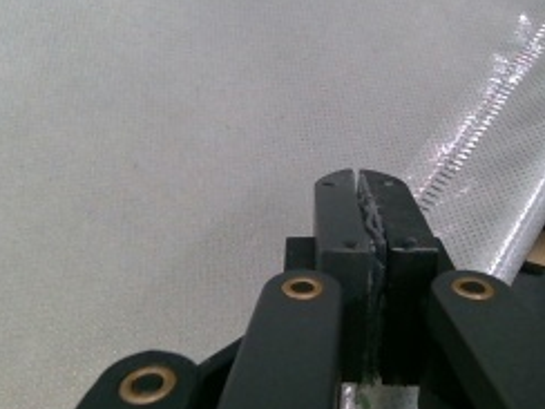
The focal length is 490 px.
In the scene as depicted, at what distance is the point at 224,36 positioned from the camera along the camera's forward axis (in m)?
0.17

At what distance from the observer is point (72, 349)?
0.12 metres

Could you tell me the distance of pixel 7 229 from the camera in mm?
136

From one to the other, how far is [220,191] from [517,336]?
96 millimetres

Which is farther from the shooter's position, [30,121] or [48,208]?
[30,121]

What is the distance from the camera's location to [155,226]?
135 mm

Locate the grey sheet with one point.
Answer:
(112, 106)

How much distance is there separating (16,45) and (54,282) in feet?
0.30

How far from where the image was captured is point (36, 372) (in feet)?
0.37

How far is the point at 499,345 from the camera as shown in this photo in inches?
2.32

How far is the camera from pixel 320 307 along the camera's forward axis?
0.07 m

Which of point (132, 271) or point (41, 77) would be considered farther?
point (41, 77)

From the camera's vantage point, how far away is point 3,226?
0.14 m

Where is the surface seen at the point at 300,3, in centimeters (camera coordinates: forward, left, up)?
(17.1, -1.0, 7.1)

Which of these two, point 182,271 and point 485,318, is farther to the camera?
point 182,271

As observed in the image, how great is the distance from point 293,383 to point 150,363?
0.02 meters

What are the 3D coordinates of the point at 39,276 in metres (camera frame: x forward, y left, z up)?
(0.126, 0.058, -0.018)
